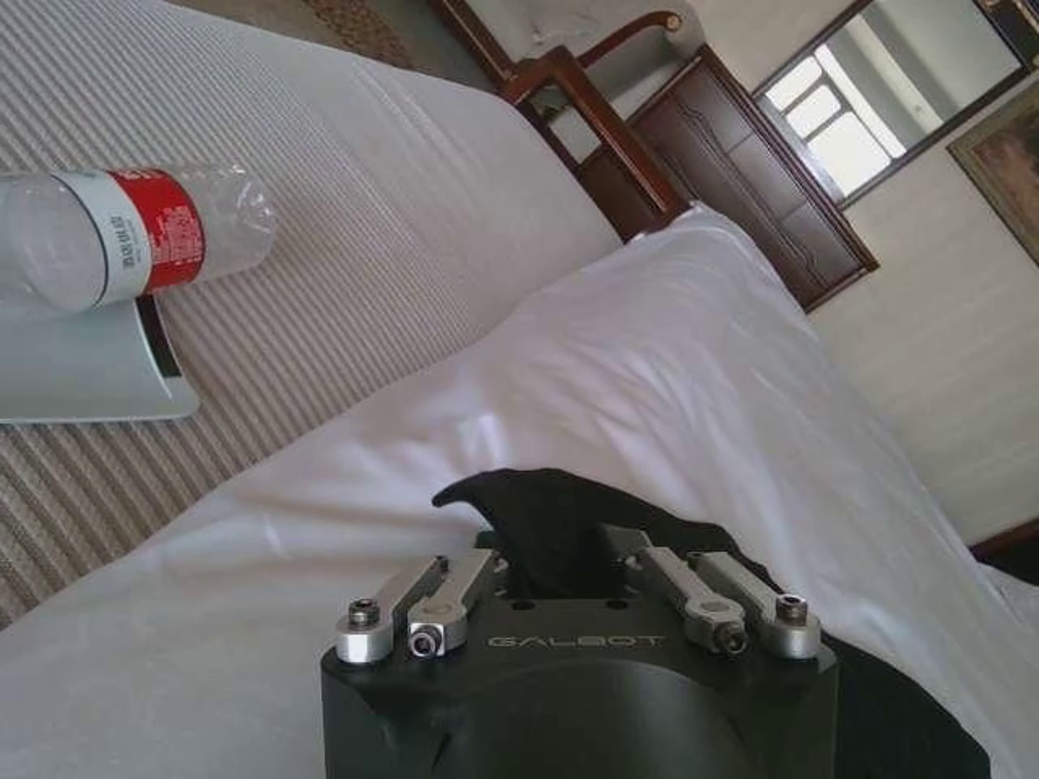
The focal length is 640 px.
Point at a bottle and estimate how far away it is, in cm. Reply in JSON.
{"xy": [91, 239], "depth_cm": 28.5}
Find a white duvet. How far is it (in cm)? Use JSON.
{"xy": [666, 374], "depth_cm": 40.8}
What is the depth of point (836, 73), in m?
2.81
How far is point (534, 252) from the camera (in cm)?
89.8
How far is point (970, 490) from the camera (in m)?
3.19
